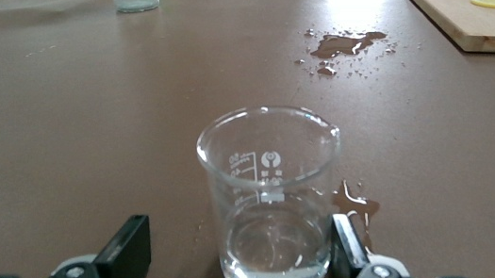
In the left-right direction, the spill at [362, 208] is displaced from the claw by 5.6 cm right.
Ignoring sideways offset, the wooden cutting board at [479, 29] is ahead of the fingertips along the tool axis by 21.0 cm.
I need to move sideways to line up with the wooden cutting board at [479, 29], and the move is 22.5 cm right.
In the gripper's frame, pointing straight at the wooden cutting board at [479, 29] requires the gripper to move up.
